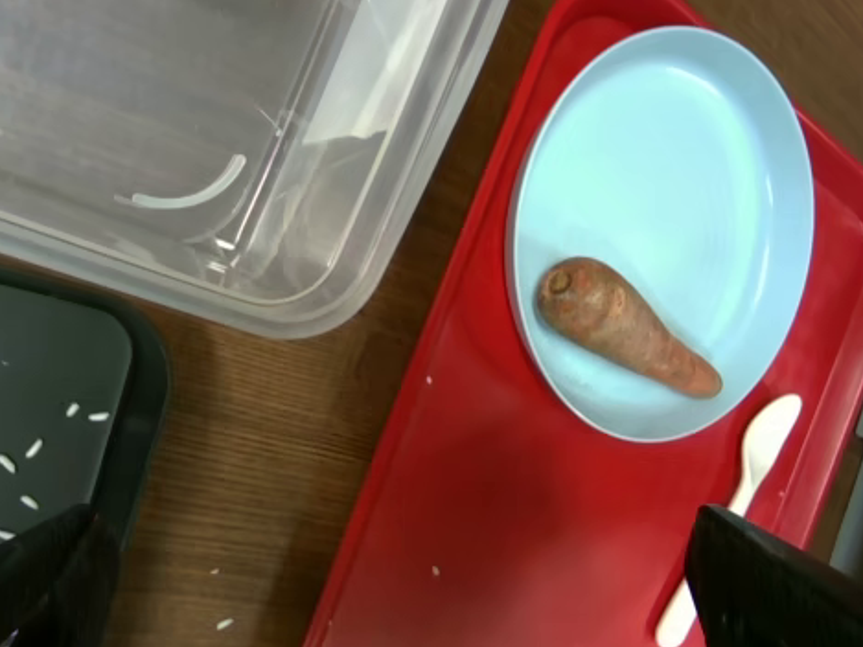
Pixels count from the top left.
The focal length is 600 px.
What left-right and up-down translation of the end effector aligns it with the light blue plate at pixel (665,192), leaving depth alone? Answer: right: 127 millimetres and up: 4 millimetres
Along the approach direction, how far is the light blue plate at pixel (665,192) past the fingertips? Answer: 214 millimetres
